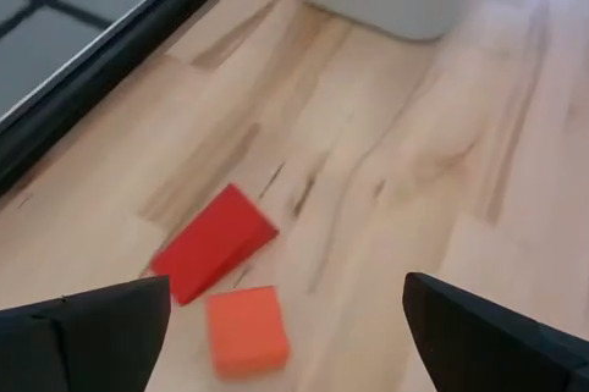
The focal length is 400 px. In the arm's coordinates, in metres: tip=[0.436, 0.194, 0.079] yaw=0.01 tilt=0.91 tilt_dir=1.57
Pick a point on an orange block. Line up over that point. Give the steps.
Orange block: pixel (247, 330)
Going straight down, the gripper lands at: (274, 343)
Gap right in the picture ≈ -0.010 m
Gap up in the picture ≈ 0.005 m
Picture right, in the arm's axes = (cos(yaw), sin(yaw)) = (cos(0.01), sin(0.01)) = (1.000, 0.010)
Picture up, in the arm's axes = (-sin(yaw), cos(yaw)) = (-0.010, 1.000)
Move = gap right × picture right + gap up × picture up = -0.010 × (1.000, 0.010) + 0.005 × (-0.010, 1.000) = (-0.010, 0.005) m
New position = tip + move = (0.436, 0.194) + (-0.010, 0.005) = (0.426, 0.199) m
Length of the move = √((-0.010)² + 0.005²) = 0.011 m
Lined up before moving (within 0.02 m)? 0.011 < 0.02, so yes
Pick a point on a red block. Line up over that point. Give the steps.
Red block: pixel (212, 242)
Going straight down, the gripper lands at: (274, 343)
Gap right in the picture ≈ -0.027 m
Gap up in the picture ≈ 0.054 m
Picture right, in the arm's axes = (cos(yaw), sin(yaw)) = (cos(0.01), sin(0.01)) = (1.000, 0.010)
Picture up, in the arm's axes = (-sin(yaw), cos(yaw)) = (-0.010, 1.000)
Move = gap right × picture right + gap up × picture up = -0.027 × (1.000, 0.010) + 0.054 × (-0.010, 1.000) = (-0.028, 0.054) m
New position = tip + move = (0.436, 0.194) + (-0.028, 0.054) = (0.408, 0.248) m
Length of the move = √((-0.028)² + 0.054²) = 0.061 m
Lined up before moving (within 0.02 m)? 0.061 ≥ 0.02, so no
